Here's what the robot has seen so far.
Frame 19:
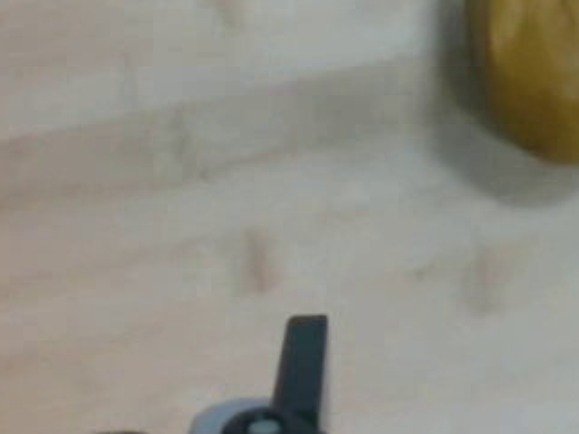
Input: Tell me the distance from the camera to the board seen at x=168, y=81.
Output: ~391 mm
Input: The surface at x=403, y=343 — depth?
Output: ~369 mm
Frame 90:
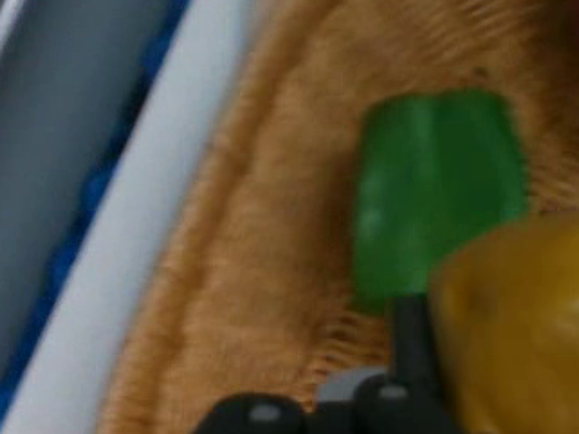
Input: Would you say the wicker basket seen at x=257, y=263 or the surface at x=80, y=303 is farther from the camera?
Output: the surface at x=80, y=303
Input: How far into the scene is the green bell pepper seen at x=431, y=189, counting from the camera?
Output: ~356 mm
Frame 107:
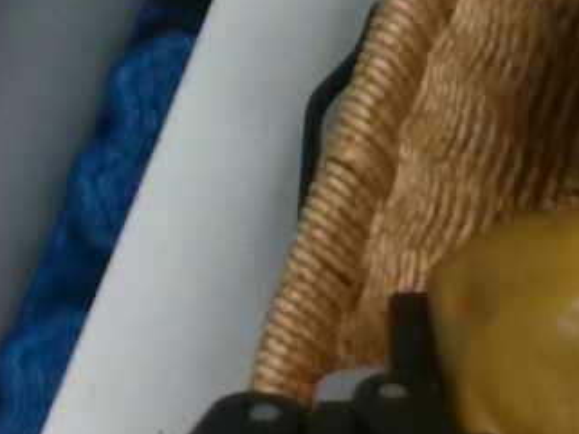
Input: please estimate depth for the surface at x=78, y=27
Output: ~560 mm
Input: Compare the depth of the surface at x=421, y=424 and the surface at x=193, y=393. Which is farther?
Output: the surface at x=193, y=393
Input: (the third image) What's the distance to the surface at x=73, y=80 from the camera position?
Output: ~575 mm
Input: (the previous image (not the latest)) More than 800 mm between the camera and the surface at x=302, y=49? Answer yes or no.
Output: no
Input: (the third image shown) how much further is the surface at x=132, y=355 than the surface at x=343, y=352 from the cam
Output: ~87 mm
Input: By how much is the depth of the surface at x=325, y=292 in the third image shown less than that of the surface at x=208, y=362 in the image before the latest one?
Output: 167 mm
